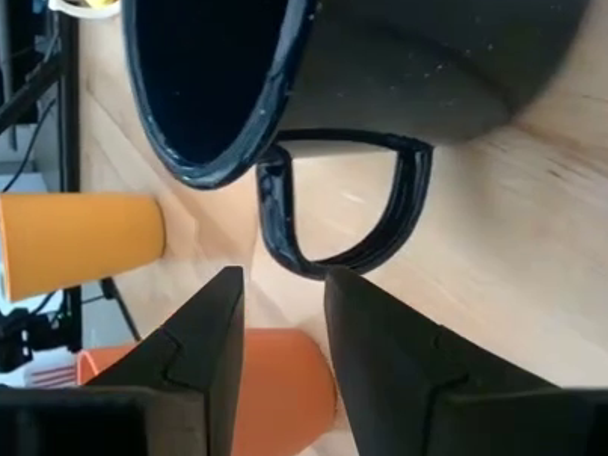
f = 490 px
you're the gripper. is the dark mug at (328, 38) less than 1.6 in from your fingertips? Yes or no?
No.
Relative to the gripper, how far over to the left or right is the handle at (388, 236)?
Right by 1.3 in.
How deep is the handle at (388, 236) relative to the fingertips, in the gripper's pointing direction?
1.4 in.
